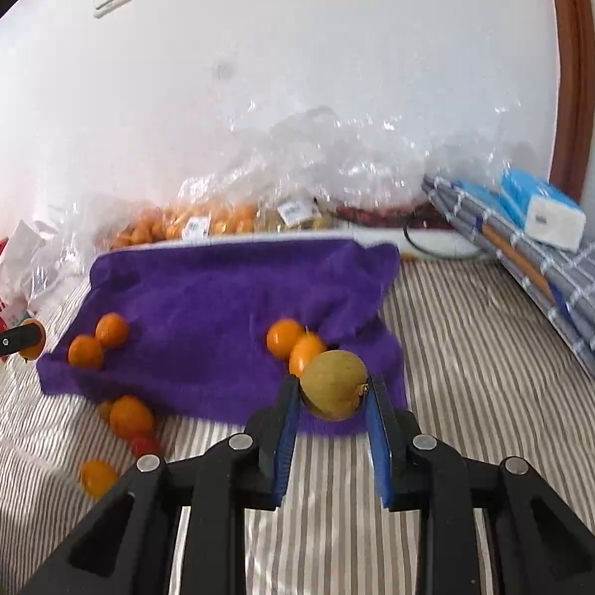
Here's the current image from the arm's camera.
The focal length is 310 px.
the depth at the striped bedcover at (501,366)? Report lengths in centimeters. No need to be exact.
24 cm
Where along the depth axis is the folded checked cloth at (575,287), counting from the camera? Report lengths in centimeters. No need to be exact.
21 cm
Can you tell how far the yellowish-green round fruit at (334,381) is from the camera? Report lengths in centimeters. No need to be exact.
11 cm
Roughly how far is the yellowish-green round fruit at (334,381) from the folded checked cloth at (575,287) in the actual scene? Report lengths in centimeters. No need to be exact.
25 cm
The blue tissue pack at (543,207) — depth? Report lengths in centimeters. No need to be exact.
29 cm
